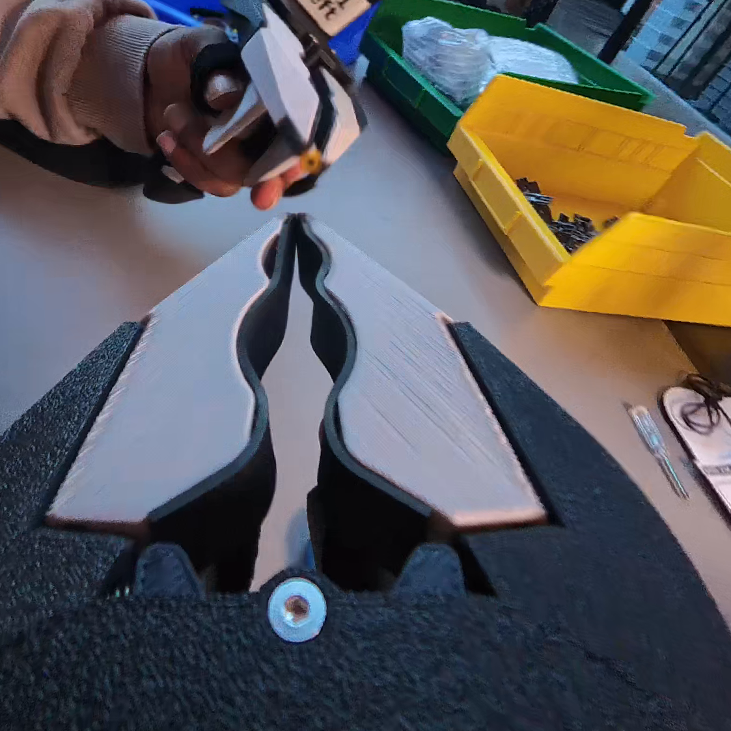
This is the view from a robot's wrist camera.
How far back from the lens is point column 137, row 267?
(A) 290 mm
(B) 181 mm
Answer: A
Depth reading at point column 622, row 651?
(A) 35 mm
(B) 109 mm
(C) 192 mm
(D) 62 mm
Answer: D
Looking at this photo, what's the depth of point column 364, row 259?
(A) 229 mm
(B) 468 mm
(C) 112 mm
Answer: C
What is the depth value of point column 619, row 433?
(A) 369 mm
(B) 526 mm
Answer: A
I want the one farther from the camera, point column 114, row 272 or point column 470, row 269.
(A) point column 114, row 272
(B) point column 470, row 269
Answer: B
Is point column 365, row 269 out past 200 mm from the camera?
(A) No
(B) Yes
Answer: A
